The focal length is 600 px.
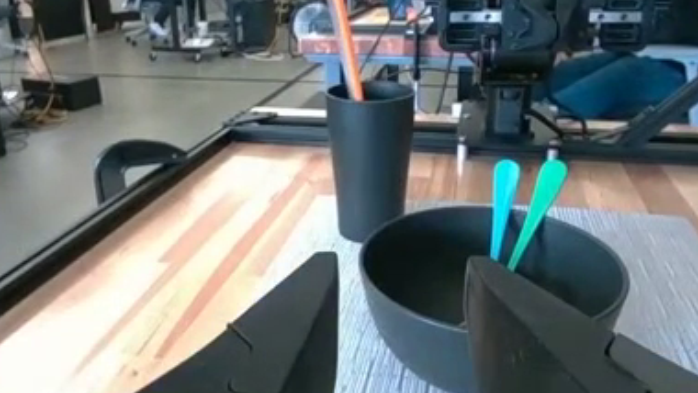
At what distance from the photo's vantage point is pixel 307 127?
2.746 ft

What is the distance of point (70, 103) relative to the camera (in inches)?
145.30

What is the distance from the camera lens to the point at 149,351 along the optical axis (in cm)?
40.1

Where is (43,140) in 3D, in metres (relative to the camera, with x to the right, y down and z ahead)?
(-1.658, -0.306, 3.233)

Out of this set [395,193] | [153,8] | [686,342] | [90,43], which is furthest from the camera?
[90,43]

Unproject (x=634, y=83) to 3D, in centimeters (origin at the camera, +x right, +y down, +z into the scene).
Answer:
(87.7, -34.8, 179.6)

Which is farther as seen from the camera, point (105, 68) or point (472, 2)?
point (105, 68)

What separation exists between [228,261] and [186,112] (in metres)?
3.331

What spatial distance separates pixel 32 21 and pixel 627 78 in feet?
13.158

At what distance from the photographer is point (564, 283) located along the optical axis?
1.264 feet

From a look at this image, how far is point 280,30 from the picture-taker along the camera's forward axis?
16.360 ft

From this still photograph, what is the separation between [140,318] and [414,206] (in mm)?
293

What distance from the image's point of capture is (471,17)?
55.8 centimetres

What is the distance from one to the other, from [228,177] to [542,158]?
0.384 m

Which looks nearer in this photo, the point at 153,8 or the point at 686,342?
the point at 686,342

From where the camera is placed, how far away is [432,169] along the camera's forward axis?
715mm

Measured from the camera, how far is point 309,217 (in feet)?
1.948

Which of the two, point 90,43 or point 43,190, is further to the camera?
point 90,43

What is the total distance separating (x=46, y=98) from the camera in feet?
11.985

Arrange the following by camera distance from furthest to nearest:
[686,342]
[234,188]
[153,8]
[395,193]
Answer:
[153,8] → [234,188] → [395,193] → [686,342]

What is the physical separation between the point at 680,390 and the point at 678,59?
2.166 meters

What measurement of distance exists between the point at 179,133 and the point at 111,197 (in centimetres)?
277.8

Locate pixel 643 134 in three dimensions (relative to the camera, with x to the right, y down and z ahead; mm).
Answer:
(363, -76, 722)
